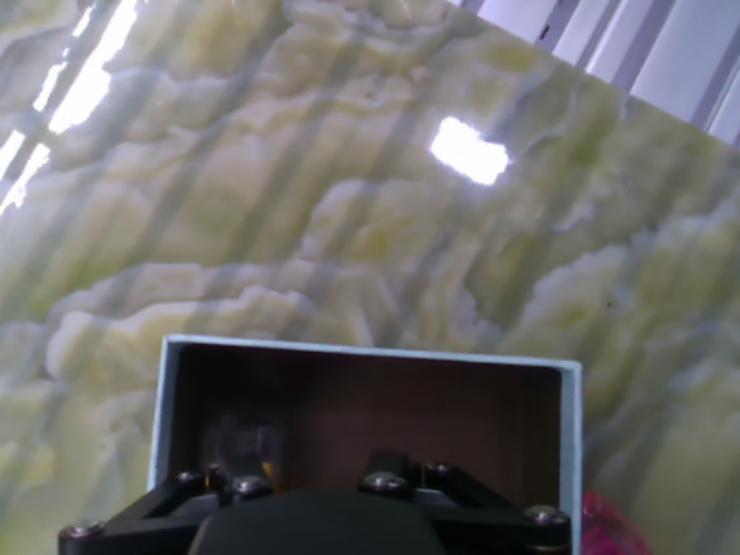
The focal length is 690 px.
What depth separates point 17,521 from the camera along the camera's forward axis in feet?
0.98

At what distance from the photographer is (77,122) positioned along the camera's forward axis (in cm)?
32.0

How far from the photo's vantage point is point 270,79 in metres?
0.33

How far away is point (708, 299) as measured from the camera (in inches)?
12.50

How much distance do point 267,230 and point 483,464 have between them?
0.461ft

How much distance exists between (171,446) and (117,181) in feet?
0.44

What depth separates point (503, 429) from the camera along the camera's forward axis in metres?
0.31

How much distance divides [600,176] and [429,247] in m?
0.08

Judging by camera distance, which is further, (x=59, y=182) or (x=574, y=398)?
(x=59, y=182)

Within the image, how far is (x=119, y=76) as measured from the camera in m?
0.32

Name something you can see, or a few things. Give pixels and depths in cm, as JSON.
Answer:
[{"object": "dark brown floor", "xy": [364, 409], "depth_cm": 30.6}]

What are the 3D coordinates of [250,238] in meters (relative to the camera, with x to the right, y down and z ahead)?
(-0.055, -0.018, 0.316)

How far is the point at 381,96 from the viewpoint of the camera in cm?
32.5

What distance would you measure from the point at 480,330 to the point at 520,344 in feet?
0.06

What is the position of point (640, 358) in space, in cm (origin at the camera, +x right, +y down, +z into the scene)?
(11.8, 3.5, 31.4)

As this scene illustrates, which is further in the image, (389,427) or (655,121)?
(655,121)

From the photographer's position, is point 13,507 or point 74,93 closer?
point 13,507

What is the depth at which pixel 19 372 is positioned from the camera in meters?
0.31
